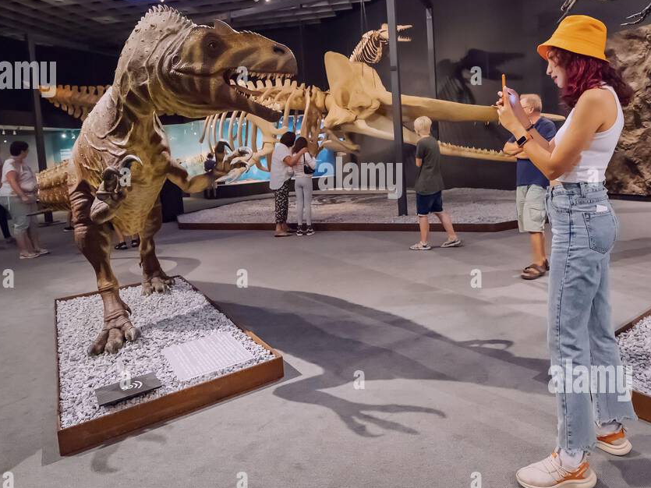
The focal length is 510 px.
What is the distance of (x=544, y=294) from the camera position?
4.39 m

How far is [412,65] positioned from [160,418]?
1180 cm

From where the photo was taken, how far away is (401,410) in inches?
107

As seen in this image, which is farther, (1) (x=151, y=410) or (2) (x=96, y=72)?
(2) (x=96, y=72)

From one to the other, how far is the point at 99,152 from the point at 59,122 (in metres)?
12.4

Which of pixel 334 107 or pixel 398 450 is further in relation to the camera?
pixel 334 107

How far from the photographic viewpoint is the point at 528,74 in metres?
10.2

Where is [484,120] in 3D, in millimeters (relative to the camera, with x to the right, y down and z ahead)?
(2954, -2292, 9238)

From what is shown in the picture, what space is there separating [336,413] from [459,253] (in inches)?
145

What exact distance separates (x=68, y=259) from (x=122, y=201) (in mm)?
4564

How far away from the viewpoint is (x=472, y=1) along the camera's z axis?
10.9 m

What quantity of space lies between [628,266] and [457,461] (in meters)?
3.67

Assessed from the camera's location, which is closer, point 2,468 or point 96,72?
point 2,468

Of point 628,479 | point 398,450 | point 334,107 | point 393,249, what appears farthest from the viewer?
point 334,107

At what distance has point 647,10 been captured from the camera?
4.63 m

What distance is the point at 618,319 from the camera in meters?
3.58

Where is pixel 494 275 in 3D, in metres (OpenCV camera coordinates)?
(1.68, 0.31, 5.02)

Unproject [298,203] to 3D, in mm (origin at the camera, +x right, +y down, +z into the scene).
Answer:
(-415, -657, 8156)

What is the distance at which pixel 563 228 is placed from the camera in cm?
187

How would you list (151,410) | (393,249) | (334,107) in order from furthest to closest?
(334,107) → (393,249) → (151,410)

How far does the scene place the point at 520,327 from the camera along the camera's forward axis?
369 centimetres

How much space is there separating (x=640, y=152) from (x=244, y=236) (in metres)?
7.22

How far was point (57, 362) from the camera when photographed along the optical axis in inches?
138
